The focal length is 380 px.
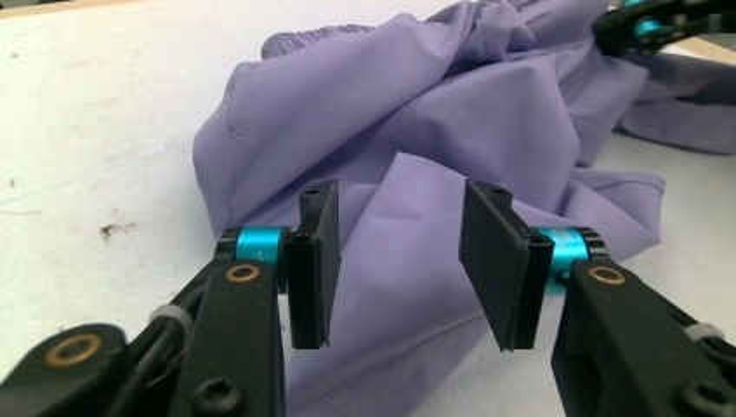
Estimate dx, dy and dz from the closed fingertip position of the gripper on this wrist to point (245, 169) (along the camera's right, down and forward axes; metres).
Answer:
(-0.061, -0.024, 0.044)

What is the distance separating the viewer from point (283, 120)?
0.525 ft

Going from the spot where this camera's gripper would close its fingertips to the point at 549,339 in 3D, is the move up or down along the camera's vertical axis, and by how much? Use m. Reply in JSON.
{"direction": "down", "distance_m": 0.042}

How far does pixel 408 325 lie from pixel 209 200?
0.096m

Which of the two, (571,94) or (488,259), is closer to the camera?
(488,259)

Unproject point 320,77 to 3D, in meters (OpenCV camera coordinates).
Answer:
(-0.021, -0.057, 0.165)

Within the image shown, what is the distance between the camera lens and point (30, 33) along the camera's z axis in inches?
10.40

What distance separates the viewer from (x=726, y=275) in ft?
0.582

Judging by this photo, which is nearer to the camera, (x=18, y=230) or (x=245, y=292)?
(x=245, y=292)

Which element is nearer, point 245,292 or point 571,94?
point 245,292

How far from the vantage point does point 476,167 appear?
7.35 inches

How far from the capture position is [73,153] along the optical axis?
0.189 metres

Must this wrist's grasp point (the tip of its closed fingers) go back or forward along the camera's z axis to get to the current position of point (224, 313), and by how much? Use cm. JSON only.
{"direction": "back", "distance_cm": 5.3}

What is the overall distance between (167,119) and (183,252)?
9.9cm

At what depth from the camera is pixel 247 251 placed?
81 mm

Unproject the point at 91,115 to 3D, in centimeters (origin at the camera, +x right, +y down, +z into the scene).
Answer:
(-15.6, -5.2, 21.1)

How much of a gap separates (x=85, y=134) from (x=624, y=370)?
245 mm

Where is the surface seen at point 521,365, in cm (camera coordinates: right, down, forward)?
(5.6, 5.8, 13.8)

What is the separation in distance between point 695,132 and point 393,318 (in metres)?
0.258

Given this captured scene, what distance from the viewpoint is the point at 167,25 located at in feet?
0.961

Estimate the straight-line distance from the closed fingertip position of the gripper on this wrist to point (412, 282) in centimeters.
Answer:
2.2

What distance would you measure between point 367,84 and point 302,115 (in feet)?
0.115

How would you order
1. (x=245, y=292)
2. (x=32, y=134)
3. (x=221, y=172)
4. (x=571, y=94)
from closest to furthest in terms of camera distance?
(x=245, y=292)
(x=221, y=172)
(x=32, y=134)
(x=571, y=94)

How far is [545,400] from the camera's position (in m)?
0.130

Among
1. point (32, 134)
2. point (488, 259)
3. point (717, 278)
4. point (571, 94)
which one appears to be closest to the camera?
point (488, 259)

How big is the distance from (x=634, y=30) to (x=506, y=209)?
210 millimetres

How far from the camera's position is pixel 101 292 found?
0.141 meters
